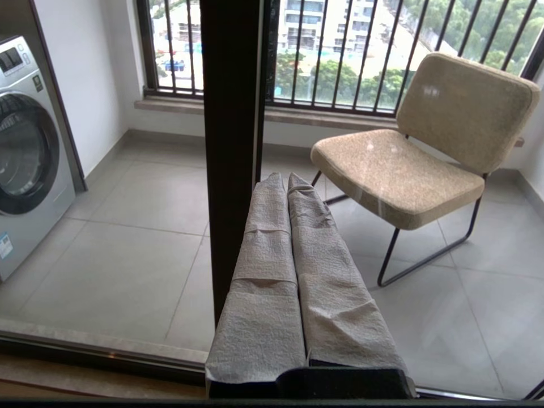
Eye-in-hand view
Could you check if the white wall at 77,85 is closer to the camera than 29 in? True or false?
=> False.
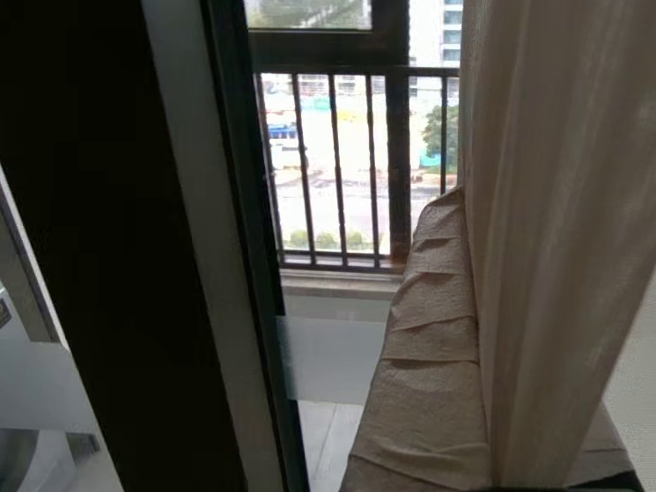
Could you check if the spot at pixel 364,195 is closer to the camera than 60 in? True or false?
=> False.
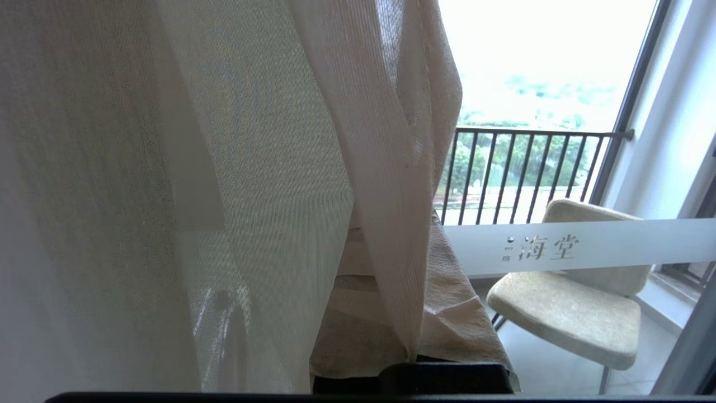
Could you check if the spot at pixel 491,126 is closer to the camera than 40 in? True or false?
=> False.
